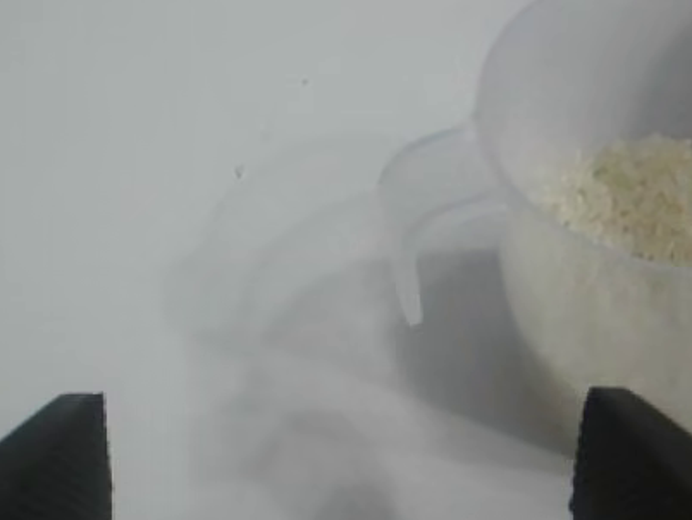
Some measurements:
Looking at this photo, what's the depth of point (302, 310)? Close to 225 mm.
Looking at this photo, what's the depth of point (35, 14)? Close to 334 mm.
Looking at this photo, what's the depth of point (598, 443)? Close to 115 mm.
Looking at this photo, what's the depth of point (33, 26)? Close to 330 mm.
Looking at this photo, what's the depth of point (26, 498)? Close to 96 mm.
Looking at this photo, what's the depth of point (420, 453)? Close to 194 mm.
